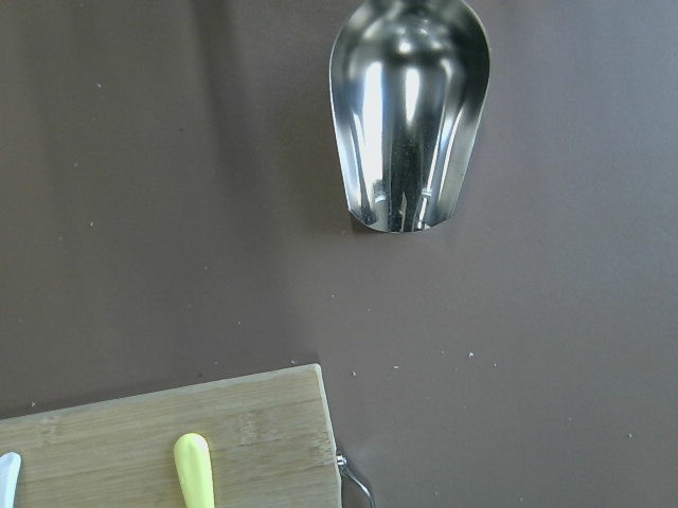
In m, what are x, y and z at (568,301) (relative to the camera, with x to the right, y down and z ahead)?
(0.155, 0.033, 0.333)

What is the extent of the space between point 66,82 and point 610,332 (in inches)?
16.25

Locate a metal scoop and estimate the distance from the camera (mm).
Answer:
(409, 118), 310 mm

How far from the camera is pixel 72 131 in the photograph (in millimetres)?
341

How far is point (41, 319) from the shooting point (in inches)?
13.55

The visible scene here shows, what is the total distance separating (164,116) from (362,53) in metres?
0.143

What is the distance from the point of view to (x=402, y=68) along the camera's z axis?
1.007 ft

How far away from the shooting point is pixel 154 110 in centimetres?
33.9

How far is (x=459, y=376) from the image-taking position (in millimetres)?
336

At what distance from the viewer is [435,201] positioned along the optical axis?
31.5 cm

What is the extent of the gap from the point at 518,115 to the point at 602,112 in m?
0.056

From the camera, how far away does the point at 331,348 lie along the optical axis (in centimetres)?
33.8

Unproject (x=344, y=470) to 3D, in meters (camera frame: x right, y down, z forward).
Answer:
(0.003, 0.149, 0.334)

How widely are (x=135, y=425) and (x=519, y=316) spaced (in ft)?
0.882

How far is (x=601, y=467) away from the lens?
1.096 ft
